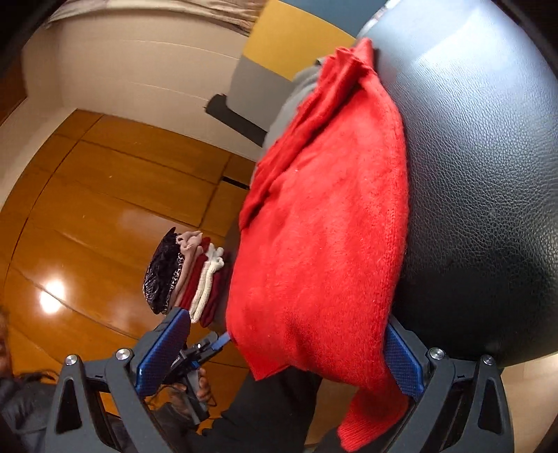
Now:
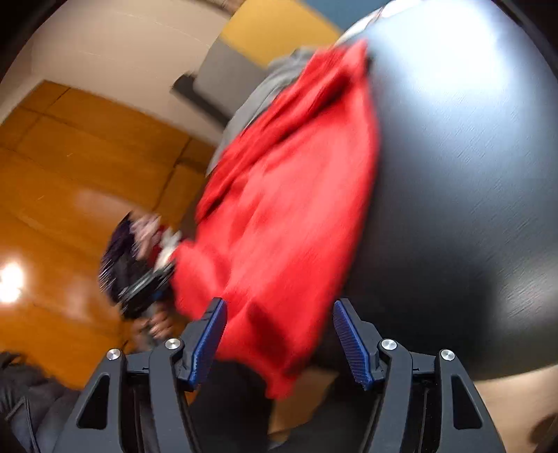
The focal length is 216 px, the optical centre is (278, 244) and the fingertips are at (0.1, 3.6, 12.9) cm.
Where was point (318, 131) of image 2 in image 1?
[341, 125]
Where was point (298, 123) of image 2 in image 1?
[323, 120]
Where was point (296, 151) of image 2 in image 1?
[325, 146]
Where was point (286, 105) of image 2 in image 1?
[311, 105]
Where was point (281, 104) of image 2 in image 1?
[307, 105]
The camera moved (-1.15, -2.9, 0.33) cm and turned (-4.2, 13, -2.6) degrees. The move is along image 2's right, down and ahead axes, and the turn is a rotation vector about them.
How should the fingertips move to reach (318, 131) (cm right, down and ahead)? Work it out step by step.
Same point in image 1: (341, 125)
Lens distortion: too large to triangulate
Depth ≈ 19.8 cm
Right of the camera ≈ 4.1 cm
Down from the camera ≈ -11.7 cm
From the fingertips = (right, down, depth) − fingertips = (4.1, -11.7, 19.8) − (0.1, 3.6, 12.9) = (4.0, -15.3, 6.9) cm
Between the fingers? no
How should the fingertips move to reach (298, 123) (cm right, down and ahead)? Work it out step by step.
Same point in image 1: (323, 120)
Lens distortion: too large to triangulate
Depth ≈ 22.2 cm
Right of the camera ≈ 2.3 cm
Down from the camera ≈ -14.1 cm
From the fingertips = (right, down, depth) − fingertips = (2.3, -14.1, 22.2) − (0.1, 3.6, 12.9) = (2.2, -17.7, 9.3) cm
Between the fingers? no
